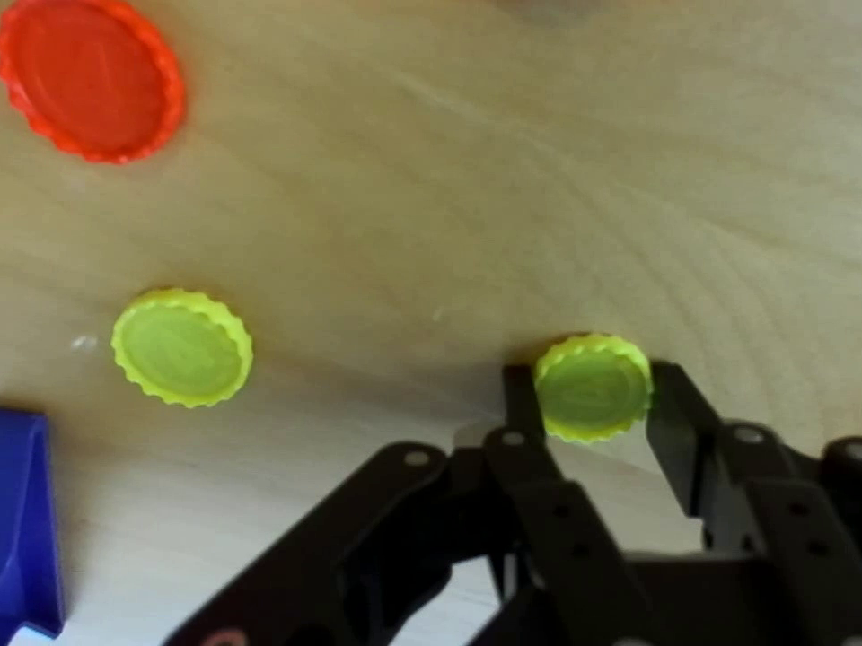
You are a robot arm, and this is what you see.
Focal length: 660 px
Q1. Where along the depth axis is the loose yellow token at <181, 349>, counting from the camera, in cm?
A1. 16

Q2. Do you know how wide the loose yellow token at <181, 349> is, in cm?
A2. 3

